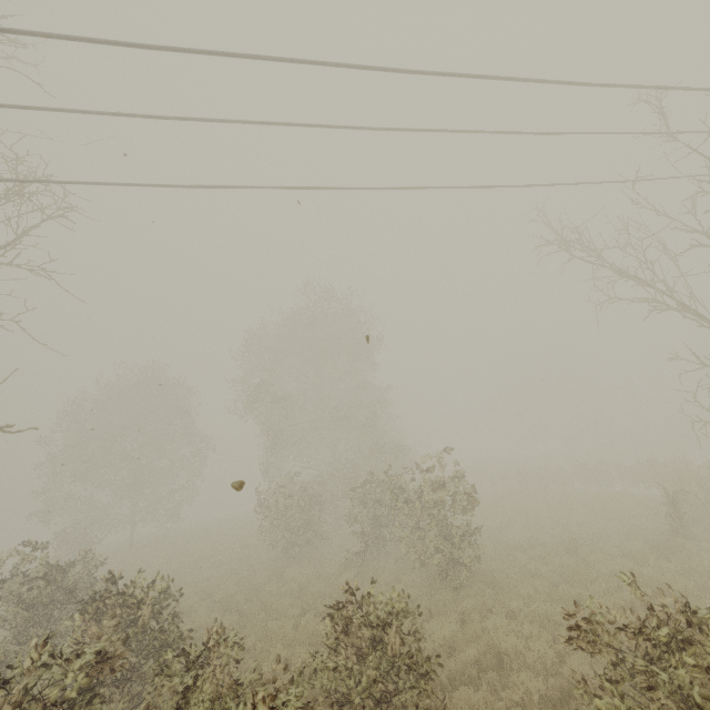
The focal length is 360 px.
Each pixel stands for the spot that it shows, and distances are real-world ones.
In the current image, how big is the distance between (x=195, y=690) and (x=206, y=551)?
19299 mm

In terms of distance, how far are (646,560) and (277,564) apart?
14.7 metres

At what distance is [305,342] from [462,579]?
19.8m

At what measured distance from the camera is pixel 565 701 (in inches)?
246

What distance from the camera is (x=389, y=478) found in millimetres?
12742

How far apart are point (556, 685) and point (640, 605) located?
4.15m

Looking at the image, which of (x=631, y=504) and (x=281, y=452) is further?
(x=281, y=452)

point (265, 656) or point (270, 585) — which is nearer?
point (265, 656)

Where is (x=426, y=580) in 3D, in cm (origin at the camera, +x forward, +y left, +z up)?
(1164, -235, -740)

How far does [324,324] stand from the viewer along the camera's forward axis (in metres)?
25.5

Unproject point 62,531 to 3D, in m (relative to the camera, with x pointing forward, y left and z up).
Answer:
(25.00, 20.59, -12.46)

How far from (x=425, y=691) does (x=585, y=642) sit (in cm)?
254

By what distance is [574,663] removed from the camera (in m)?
6.10

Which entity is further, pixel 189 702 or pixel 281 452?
pixel 281 452

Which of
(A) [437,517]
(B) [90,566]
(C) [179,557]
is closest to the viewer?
(A) [437,517]

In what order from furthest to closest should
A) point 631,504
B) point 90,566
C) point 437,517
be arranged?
point 631,504, point 90,566, point 437,517

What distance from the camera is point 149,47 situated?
5082 millimetres

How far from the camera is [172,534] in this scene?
3450 centimetres

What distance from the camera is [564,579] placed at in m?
10.9

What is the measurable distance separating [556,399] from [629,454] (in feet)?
74.3

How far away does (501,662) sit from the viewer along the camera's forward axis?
296 inches

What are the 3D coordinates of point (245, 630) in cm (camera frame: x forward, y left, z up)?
(1016, 313, -789)

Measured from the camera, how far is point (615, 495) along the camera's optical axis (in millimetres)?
19719
